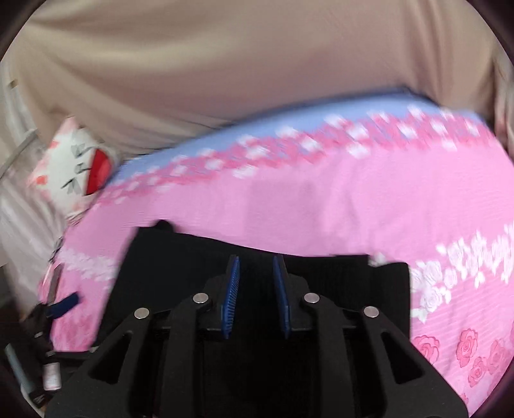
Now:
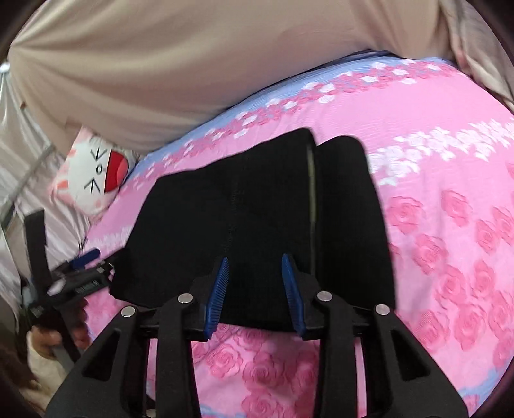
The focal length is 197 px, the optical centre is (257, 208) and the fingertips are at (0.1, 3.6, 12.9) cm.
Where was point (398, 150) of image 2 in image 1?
[437, 269]
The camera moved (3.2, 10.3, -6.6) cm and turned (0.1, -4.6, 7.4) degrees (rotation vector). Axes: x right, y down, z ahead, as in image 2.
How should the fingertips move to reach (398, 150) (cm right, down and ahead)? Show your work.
In image 1: (437, 269)
Lens distortion: too large to triangulate
Estimated depth: about 17.7 cm
Right of the camera: about 16.4 cm
Down from the camera: about -6.7 cm
From the fingertips = (right, down, depth) - fingertips = (16.4, -6.7, 17.7) - (0.1, 3.6, 12.9) = (16.3, -10.3, 4.8) cm
Would the fingertips close on that exact spot? no
